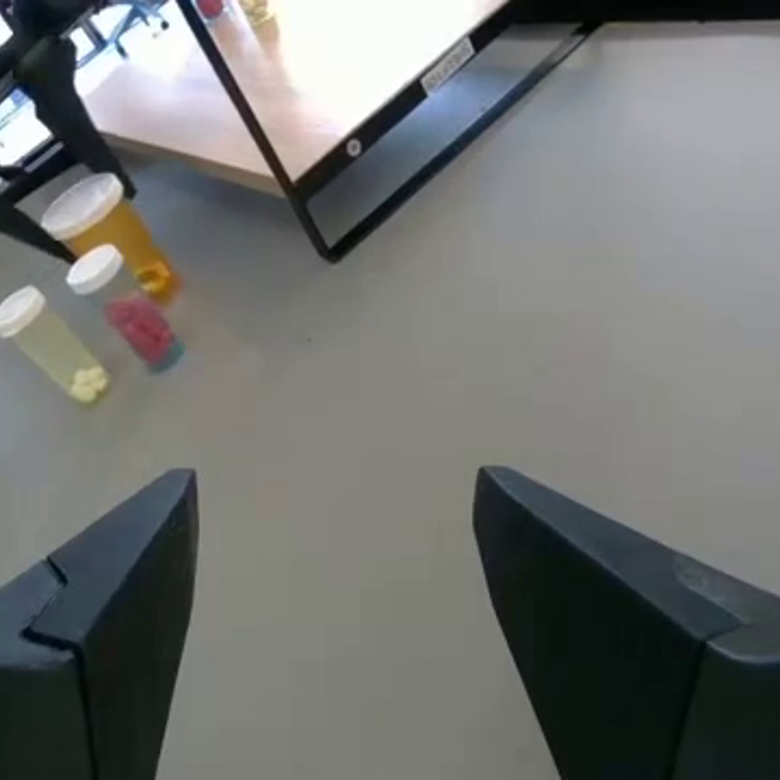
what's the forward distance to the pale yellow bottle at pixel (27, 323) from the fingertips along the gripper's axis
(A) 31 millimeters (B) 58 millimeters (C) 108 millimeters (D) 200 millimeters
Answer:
D
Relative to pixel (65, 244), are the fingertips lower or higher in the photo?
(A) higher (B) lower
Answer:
B
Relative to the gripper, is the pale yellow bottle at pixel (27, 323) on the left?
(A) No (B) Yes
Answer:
B
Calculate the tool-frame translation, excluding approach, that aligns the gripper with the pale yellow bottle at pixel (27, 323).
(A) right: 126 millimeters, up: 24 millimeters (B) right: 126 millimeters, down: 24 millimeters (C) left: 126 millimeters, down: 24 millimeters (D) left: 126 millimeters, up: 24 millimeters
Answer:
C
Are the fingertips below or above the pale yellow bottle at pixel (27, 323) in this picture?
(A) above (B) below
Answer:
B
